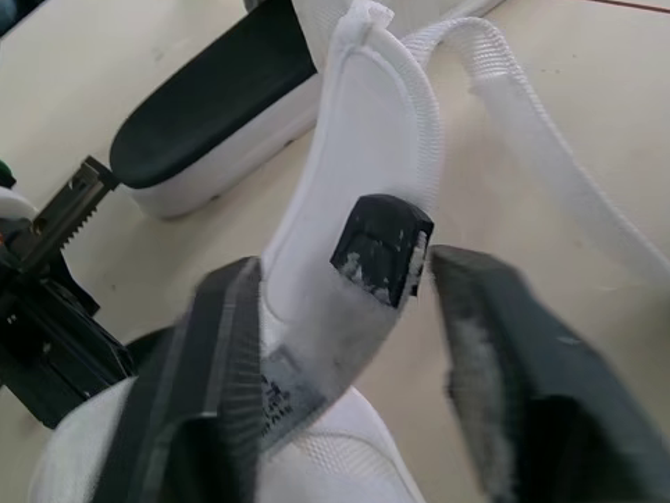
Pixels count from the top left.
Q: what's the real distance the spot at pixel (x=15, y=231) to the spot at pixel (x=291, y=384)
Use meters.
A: Approximately 0.135 meters.
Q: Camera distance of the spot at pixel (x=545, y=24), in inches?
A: Approximately 9.3 inches.
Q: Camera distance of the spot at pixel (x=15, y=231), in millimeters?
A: Approximately 186 millimeters.
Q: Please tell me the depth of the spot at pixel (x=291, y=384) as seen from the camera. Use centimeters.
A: Approximately 10.8 centimeters.
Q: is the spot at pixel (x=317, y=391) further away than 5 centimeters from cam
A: Yes.
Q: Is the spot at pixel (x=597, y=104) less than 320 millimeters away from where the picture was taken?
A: Yes.
